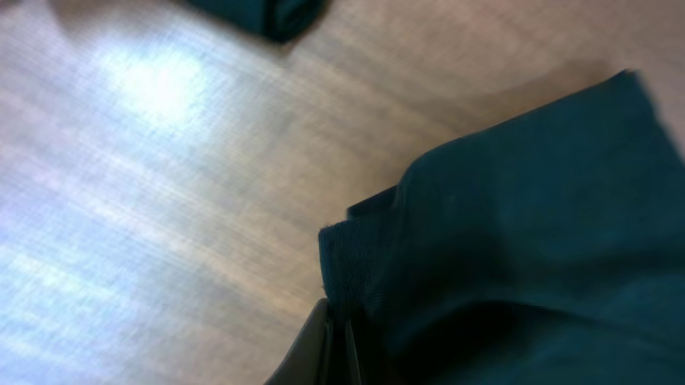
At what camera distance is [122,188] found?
0.590 ft

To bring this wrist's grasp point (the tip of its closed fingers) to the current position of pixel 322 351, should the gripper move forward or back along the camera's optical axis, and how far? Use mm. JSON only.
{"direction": "back", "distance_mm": 29}

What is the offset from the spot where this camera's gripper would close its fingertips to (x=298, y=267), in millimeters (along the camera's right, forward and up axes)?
(-25, 102, -8)

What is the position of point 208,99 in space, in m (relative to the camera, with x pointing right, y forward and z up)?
(-0.070, 0.181, 0.049)

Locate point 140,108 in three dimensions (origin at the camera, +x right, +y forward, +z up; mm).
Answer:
(-104, 177, 44)

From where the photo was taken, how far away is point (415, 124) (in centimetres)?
19.7

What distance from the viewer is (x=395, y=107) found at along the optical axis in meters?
0.195

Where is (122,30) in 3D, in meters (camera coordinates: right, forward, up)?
(-0.110, 0.172, 0.082)

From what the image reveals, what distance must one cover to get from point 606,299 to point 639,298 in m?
0.024

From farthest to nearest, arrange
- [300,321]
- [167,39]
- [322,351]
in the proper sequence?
1. [300,321]
2. [167,39]
3. [322,351]

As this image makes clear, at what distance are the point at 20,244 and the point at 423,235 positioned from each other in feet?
0.698

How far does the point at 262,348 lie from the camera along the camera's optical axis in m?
0.200

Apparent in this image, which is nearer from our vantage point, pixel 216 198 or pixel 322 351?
pixel 322 351

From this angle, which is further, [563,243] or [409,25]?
[563,243]

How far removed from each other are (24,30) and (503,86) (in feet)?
0.822

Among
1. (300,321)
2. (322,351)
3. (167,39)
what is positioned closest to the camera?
(322,351)

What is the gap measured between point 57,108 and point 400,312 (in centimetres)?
21.1

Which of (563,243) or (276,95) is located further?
(563,243)

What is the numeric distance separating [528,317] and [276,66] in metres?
0.212

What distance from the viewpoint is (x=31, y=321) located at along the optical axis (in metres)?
0.181

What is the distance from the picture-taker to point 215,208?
187mm

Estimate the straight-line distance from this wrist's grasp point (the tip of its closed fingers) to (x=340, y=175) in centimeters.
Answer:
10.9

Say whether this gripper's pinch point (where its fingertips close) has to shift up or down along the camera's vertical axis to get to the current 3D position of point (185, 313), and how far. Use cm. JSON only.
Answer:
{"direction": "down", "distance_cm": 3.3}

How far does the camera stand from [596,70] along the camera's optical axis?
0.684 ft

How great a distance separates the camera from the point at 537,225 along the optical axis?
0.212m

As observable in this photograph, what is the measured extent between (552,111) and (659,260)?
0.125 meters

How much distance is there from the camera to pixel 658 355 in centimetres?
23.4
